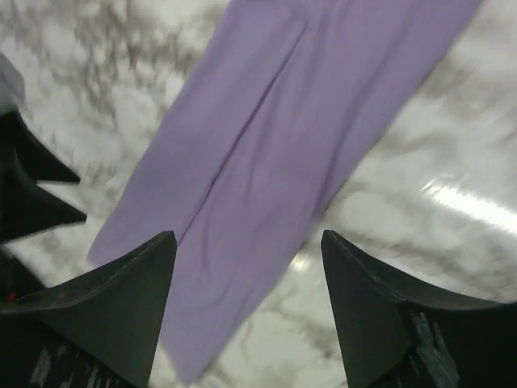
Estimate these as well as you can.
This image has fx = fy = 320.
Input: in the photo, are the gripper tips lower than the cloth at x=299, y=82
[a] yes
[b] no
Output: [a] yes
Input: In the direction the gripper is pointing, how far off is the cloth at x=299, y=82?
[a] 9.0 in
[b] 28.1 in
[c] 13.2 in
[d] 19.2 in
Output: [a] 9.0 in
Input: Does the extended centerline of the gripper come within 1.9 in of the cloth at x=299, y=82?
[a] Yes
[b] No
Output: [b] No
